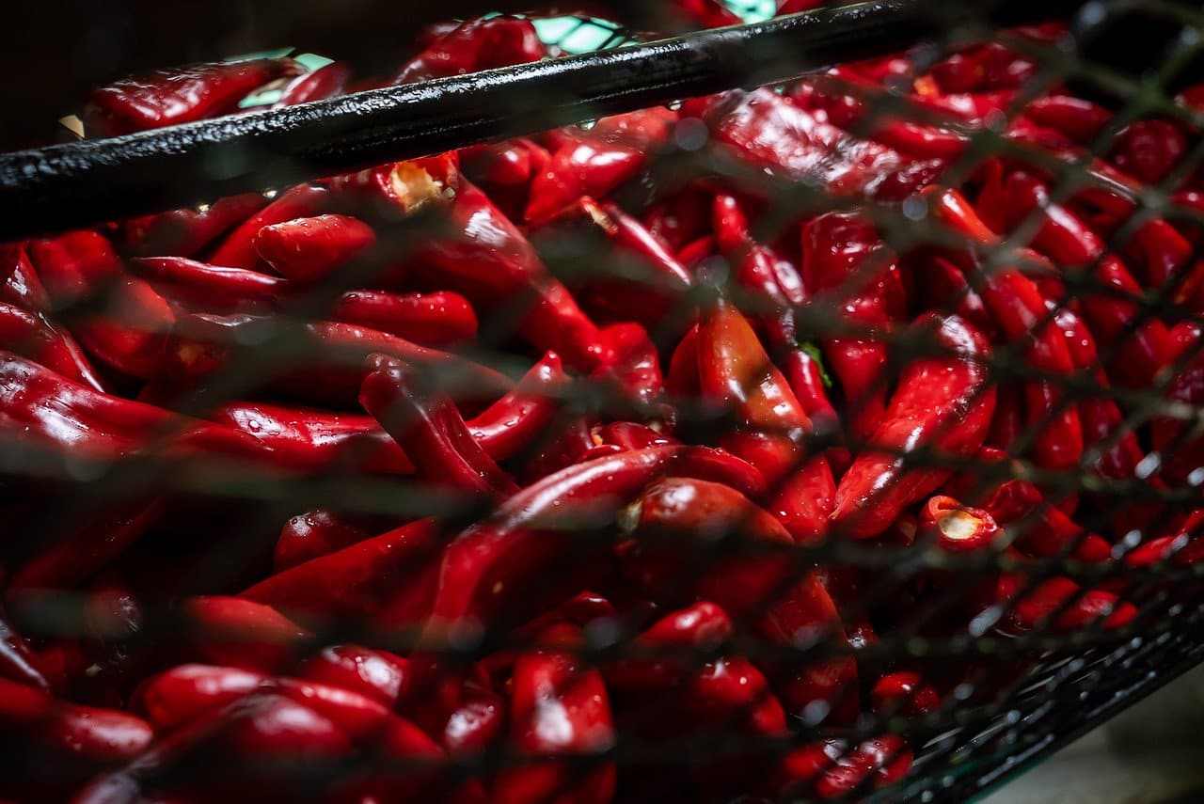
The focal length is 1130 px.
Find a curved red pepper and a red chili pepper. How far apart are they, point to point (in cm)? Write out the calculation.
Curved red pepper: pixel (537, 516), depth ≈ 32.9 cm
Red chili pepper: pixel (377, 444), depth ≈ 36.3 cm
Gap in the image plane ≈ 5.7 cm
Depth gap = 36.3 - 32.9 = 3.4 cm
Total distance = √(gap in the image plane² + depth gap²) = √(5.7² + 3.4²) = 6.6 cm
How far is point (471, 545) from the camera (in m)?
0.326
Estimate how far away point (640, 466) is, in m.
0.354
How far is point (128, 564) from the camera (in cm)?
36.3
